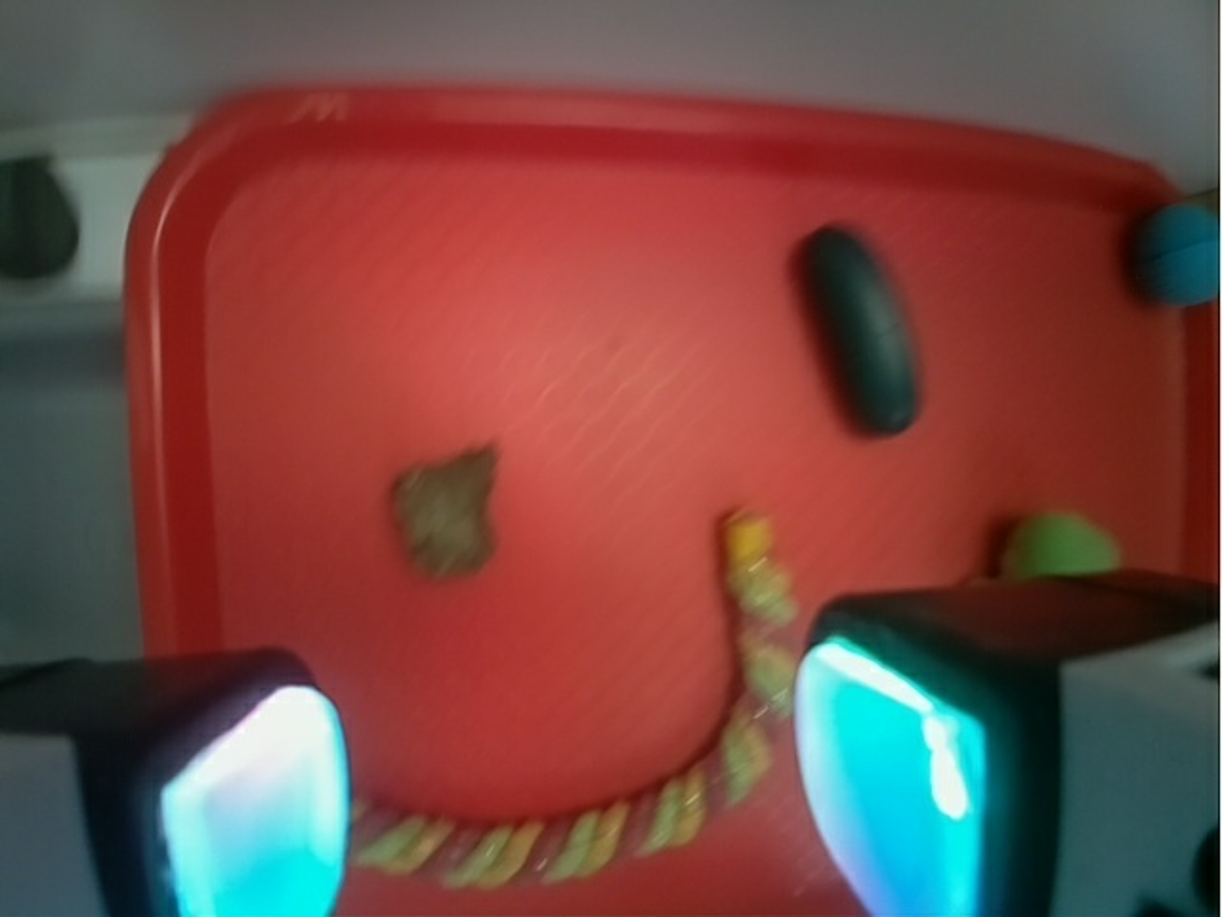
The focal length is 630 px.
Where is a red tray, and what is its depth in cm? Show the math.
Location: (384, 281)
Endpoints: (672, 100), (672, 768)
Span in pixels = 768 - 100 = 668 px
Real span ≈ 21.7 cm
Distance = focal length * real span / span in pixels = 630 * 21.7 / 668 = 20.5 cm
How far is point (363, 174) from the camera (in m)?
0.18
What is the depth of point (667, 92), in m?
0.19
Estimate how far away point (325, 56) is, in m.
0.17
